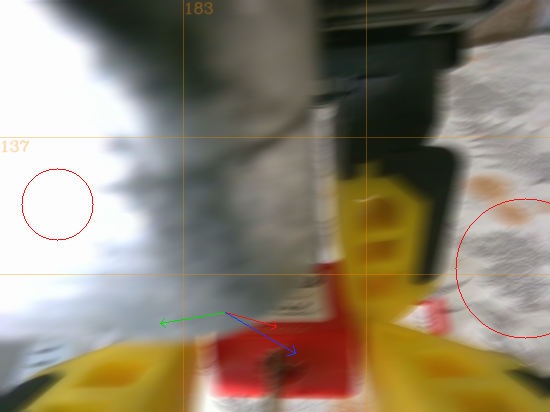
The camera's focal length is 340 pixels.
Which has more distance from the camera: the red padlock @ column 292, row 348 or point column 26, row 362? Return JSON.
{"answer": "point column 26, row 362"}
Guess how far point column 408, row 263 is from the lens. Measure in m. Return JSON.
{"answer_m": 0.085}
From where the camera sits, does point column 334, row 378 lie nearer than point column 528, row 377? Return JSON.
{"answer": false}
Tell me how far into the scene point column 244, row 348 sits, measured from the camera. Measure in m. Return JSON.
{"answer_m": 0.086}
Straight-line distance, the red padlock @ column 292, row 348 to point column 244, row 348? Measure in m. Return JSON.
{"answer_m": 0.012}
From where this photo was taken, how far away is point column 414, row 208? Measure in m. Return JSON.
{"answer_m": 0.077}
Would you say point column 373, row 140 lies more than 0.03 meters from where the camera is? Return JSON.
{"answer": true}
